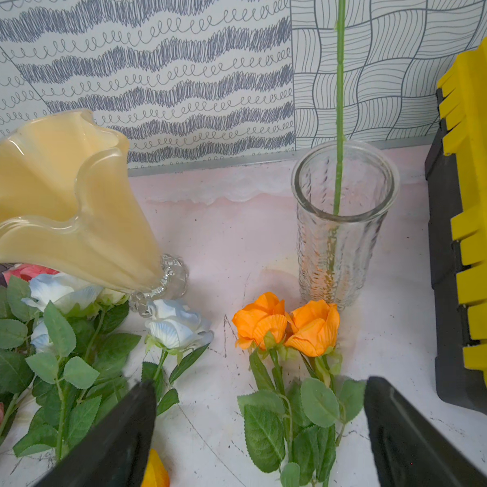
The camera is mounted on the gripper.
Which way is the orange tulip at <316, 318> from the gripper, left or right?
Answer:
I'm going with right.
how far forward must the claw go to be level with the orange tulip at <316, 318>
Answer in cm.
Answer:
Roughly 17.5 cm.
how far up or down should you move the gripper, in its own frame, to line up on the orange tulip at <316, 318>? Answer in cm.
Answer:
Move 12.5 cm down.
